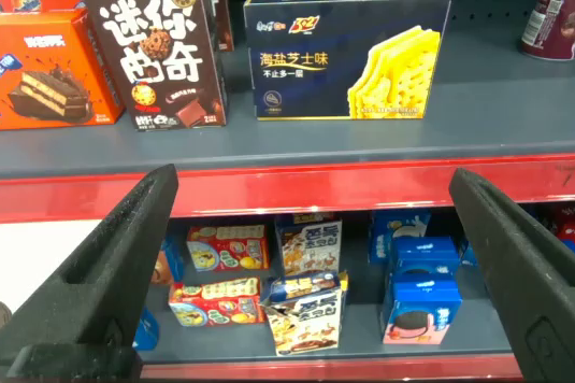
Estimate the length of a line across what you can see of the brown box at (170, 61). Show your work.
Real size ≈ 9.1 cm
Edge pixels: (110, 66), (217, 58)
Size in pixels = √((217 - 110)² + (66 - 58)²) = 107 px
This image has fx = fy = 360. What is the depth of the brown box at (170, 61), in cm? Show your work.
Depth = focal length × real size / size in pixels = 360 × 9.1 / 107 = 30.6 cm
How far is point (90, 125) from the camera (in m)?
0.357
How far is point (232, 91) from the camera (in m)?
0.389
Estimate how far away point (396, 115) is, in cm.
33.6
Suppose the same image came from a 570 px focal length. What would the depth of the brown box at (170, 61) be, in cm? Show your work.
Depth = focal length × real size / size in pixels = 570 × 9.1 / 107 = 48.5 cm
